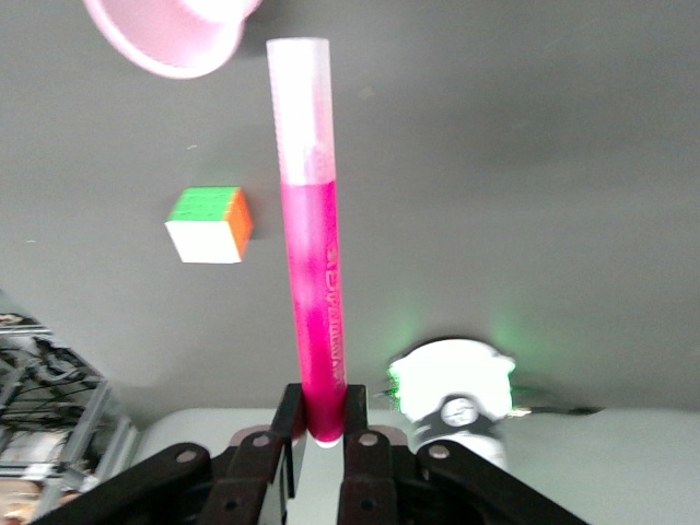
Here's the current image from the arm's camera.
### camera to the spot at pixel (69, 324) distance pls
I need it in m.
Estimated at 0.697 m.

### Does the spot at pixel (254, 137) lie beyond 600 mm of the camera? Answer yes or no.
No

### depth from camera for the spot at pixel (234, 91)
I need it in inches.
Around 15.2 in.

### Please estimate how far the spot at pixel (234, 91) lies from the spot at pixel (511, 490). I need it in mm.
My estimate is 389 mm.

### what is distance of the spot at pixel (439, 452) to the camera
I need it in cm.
Roughly 10.9 cm.

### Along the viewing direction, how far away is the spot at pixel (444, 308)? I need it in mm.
Estimated at 598 mm.

